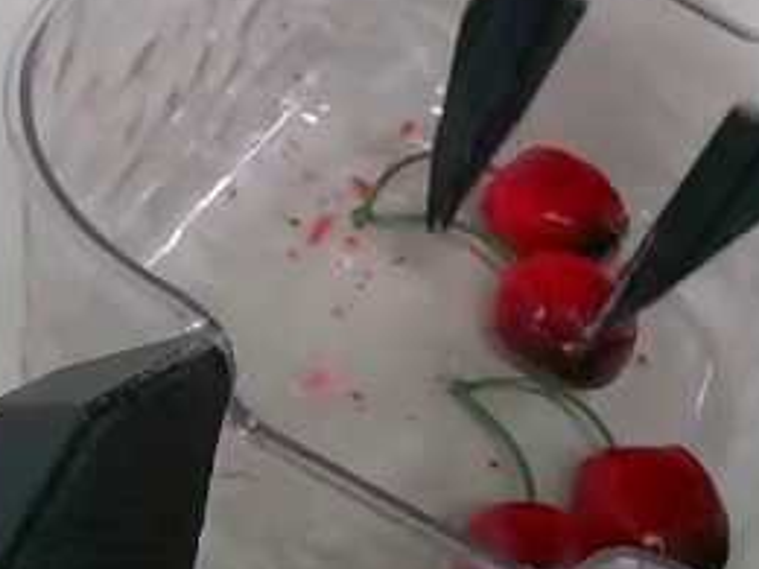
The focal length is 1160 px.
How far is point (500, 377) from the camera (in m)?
0.236
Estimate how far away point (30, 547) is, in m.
0.064
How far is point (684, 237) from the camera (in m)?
0.218
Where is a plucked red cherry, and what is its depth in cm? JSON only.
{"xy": [553, 199], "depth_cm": 26.0}
